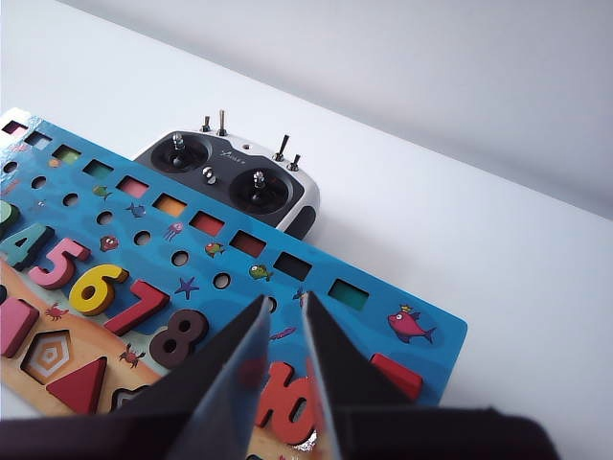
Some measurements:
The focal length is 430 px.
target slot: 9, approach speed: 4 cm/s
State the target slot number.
9
What depth would a depth sensor at the camera report for the radio controller at (232, 178) in inches?
14.8 inches
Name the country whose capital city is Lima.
Peru
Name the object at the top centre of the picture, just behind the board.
A radio controller with two sticks
Distance of the puzzle board at (421, 337) from the lens in inches?
11.0 inches
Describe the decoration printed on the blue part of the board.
It has colorful sea creatures such as fish and a starfish printed on it.
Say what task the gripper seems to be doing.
Placing or picking up puzzle pieces
